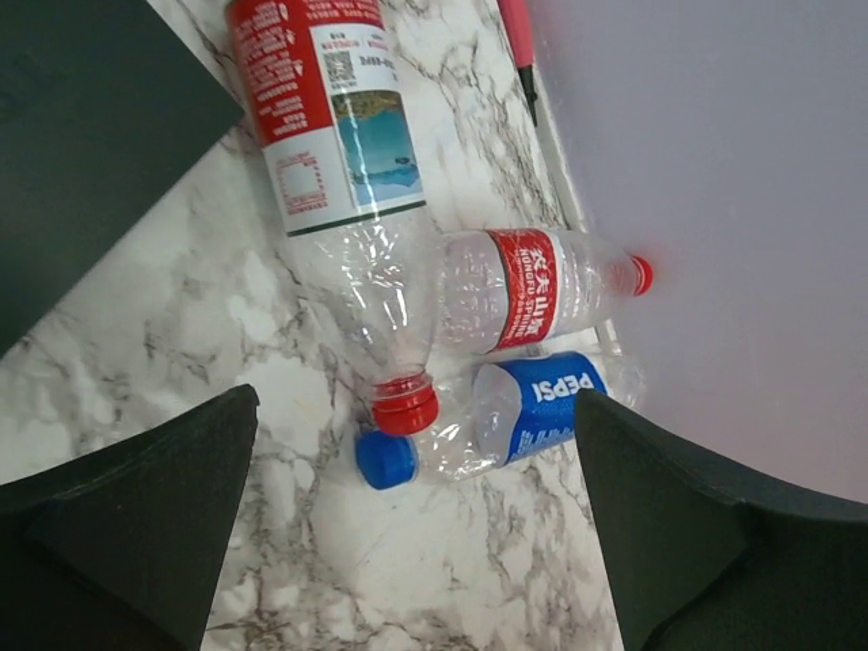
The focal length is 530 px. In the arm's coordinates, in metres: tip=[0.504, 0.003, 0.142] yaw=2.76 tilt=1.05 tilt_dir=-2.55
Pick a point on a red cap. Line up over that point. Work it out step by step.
Red cap: at (408, 407)
Where the gripper would land: (228, 360)
Offset right in the image ~ 0.066 m
Offset up in the image ~ -0.024 m
Image right, in the arm's axes = (cos(yaw), sin(yaw)) = (cos(2.76), sin(2.76)) = (-0.928, 0.372)
Image up, in the arm's axes = (-sin(yaw), cos(yaw)) = (-0.372, -0.928)
Move = offset right * image right + offset up * image up = 0.066 * (-0.928, 0.372) + (-0.024) * (-0.372, -0.928) = (-0.052, 0.047) m
Target = tip + move = (0.504, 0.003) + (-0.052, 0.047) = (0.452, 0.050) m
Length of the move = sqrt((-0.052)**2 + 0.047**2) = 0.070 m
Already lined up (within 0.02 m)? 0.070 >= 0.02, so no
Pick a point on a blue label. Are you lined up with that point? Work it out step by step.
Blue label: at (549, 383)
Where the gripper would land: (228, 360)
Offset right in the image ~ 0.180 m
Offset up in the image ~ -0.026 m
Image right, in the arm's axes = (cos(yaw), sin(yaw)) = (cos(2.76), sin(2.76)) = (-0.928, 0.372)
Image up, in the arm's axes = (-sin(yaw), cos(yaw)) = (-0.372, -0.928)
Move = offset right * image right + offset up * image up = 0.180 * (-0.928, 0.372) + (-0.026) * (-0.372, -0.928) = (-0.157, 0.091) m
Target = tip + move = (0.504, 0.003) + (-0.157, 0.091) = (0.347, 0.094) m
Length of the move = sqrt((-0.157)**2 + 0.091**2) = 0.181 m
Lined up (within 0.02 m)? 0.181 >= 0.02, so no
